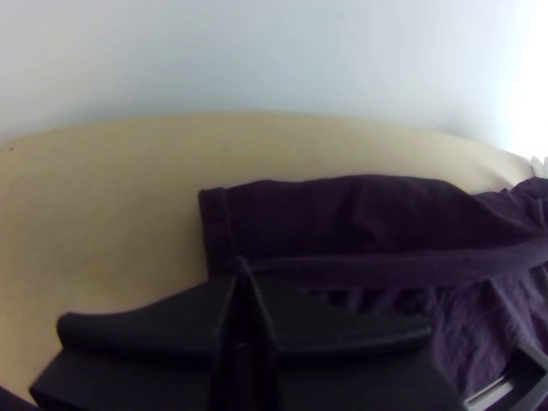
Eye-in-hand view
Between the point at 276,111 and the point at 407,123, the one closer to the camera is the point at 276,111.
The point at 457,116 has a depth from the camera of 48 centimeters.
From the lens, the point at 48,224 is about 15 centimeters away.
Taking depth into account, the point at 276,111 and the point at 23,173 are 37 centimeters apart.
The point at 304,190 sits 21 centimeters from the camera.
